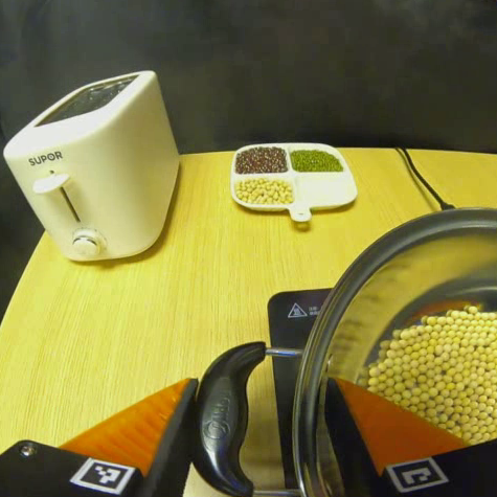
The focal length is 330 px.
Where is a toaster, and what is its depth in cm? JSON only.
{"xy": [99, 170], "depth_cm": 23.1}
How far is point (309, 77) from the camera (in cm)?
38.7
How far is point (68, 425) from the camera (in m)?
0.196
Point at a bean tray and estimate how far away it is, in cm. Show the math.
Pixel: (292, 175)
Opposite edges: (230, 183), (355, 183)
Apparent span = 355 - 230 = 125 px
True span ≈ 15.3 cm
Distance = focal length · true span / apparent span = 330 · 15.3 / 125 = 40.4 cm
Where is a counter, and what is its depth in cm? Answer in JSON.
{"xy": [114, 321], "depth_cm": 27.5}
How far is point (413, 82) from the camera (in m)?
0.383
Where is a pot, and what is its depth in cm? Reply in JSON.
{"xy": [482, 373], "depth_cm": 16.7}
